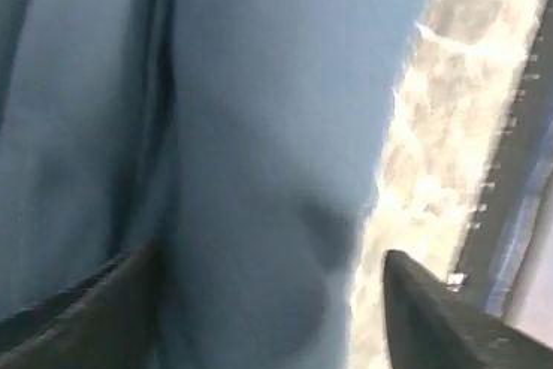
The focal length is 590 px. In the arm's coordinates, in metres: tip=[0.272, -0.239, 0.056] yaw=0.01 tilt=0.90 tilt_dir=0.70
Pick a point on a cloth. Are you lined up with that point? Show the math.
Cloth: pixel (193, 97)
Spot straight below the gripper: (272, 260)
Offset right in the image: about -0.013 m
Offset up in the image: about 0.042 m
Image right, in the arm's axes = (cos(yaw), sin(yaw)) = (cos(0.01), sin(0.01)) = (1.000, 0.010)
Image up, in the arm's axes = (-sin(yaw), cos(yaw)) = (-0.010, 1.000)
Move = offset right * image right + offset up * image up = -0.013 * (1.000, 0.010) + 0.042 * (-0.010, 1.000) = (-0.013, 0.042) m
Goal = tip + move = (0.272, -0.239) + (-0.013, 0.042) = (0.259, -0.197) m
Length of the move = sqrt((-0.013)^2 + 0.042^2) = 0.044 m
Lined up (within 0.02 m)? 0.044 >= 0.02, so no
